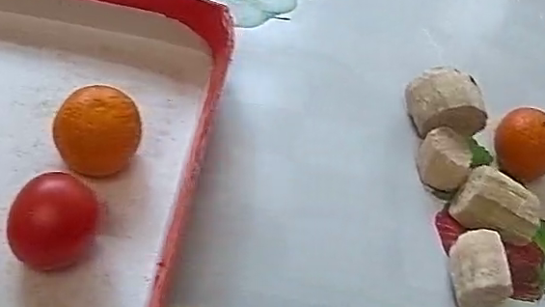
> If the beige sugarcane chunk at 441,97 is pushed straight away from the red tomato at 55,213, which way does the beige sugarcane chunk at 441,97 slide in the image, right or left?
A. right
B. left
A.
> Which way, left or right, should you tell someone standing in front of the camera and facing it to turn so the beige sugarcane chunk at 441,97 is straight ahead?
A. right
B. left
B.
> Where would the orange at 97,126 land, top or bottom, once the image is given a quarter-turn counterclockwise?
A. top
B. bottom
B.
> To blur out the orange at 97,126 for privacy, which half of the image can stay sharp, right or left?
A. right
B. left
A.
